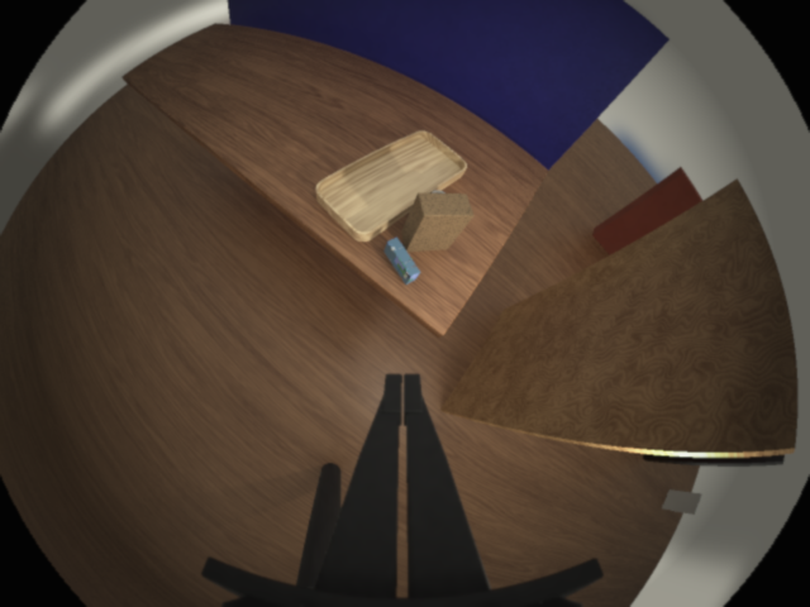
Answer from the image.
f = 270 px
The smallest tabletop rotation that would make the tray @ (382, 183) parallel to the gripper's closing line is 45 deg.
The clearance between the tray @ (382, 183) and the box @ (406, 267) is 32 millimetres.
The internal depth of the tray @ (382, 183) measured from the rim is 23 millimetres.
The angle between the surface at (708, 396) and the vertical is 0 deg.
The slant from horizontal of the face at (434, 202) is 0 deg.
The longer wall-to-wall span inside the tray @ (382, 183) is 309 millimetres.
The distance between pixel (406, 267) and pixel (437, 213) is 101 millimetres.
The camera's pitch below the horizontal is 70 deg.
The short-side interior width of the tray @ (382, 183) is 141 millimetres.
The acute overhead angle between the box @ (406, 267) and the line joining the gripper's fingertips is 57 deg.
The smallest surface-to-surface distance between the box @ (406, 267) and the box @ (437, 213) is 15 millimetres.
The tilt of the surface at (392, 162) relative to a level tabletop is 0 deg.
